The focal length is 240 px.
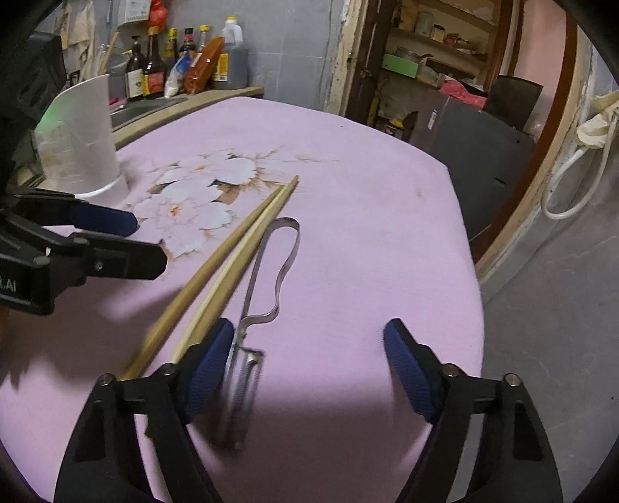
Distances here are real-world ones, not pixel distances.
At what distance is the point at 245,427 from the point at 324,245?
125 mm

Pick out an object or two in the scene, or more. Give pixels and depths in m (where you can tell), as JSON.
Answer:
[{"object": "peeler", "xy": [245, 351], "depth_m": 0.112}, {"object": "chopsticks", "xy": [233, 282], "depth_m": 0.138}, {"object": "white holder", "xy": [77, 139]}]

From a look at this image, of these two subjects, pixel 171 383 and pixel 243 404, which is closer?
pixel 171 383

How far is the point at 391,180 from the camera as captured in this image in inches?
9.80

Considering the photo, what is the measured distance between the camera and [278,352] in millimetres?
114

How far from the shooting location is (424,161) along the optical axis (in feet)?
1.05

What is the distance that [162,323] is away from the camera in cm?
11.2

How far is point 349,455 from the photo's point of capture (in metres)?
0.08

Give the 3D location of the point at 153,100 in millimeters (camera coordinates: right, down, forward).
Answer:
(-475, -489, 497)

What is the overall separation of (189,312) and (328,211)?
0.430ft

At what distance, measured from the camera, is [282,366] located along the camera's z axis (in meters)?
0.11

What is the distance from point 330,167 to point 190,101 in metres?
0.47

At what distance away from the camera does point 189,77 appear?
1.566 feet

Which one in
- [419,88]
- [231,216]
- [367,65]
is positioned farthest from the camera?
[419,88]

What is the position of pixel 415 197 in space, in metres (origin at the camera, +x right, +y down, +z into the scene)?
(0.117, -0.066, 0.232)

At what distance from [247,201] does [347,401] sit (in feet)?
0.54

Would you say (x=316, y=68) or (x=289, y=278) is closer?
(x=289, y=278)

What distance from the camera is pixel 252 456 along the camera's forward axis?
0.08 metres
